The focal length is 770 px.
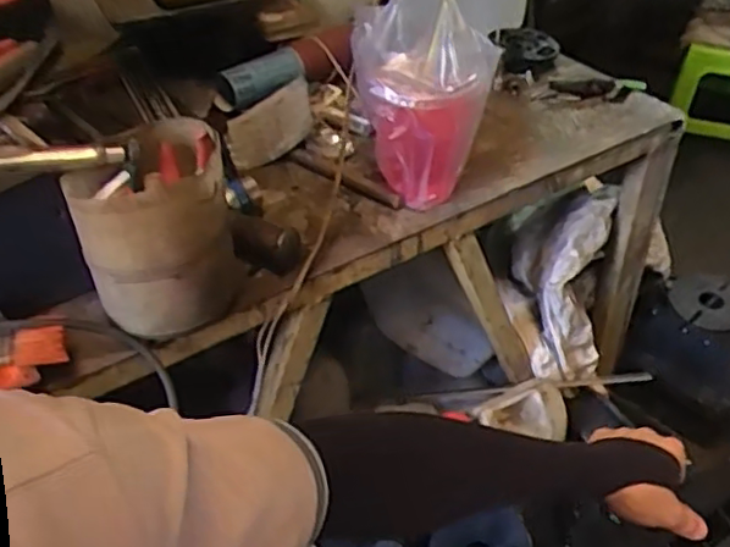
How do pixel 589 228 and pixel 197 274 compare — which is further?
pixel 589 228

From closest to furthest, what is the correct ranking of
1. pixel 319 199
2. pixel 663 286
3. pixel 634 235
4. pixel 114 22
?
pixel 319 199
pixel 114 22
pixel 634 235
pixel 663 286

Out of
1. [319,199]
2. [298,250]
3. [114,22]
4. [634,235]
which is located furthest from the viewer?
[634,235]

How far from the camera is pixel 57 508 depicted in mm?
238

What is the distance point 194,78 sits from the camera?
0.988m

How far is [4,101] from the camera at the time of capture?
2.050ft

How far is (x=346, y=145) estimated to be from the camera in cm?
91.5

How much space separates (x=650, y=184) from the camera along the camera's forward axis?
39.94 inches

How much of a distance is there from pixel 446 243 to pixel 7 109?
449 millimetres

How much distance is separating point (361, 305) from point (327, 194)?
0.213m

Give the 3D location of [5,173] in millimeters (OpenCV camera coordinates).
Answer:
(-279, -77, 598)

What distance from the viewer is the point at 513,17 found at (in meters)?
1.105

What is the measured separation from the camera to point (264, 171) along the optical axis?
35.06 inches

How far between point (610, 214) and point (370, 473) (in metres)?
0.613

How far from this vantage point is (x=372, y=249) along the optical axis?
0.780 meters

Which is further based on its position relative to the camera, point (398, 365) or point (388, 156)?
point (398, 365)

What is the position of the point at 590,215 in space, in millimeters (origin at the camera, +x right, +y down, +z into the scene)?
(297, -77, 1017)

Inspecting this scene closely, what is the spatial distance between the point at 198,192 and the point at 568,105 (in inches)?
22.78

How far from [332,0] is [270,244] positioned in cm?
49.3

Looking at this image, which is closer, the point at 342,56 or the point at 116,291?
the point at 116,291

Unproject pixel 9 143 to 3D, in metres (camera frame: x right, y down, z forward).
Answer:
(-0.278, -0.101, 0.601)

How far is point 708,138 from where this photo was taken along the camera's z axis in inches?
77.10

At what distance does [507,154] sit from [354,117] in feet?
0.627
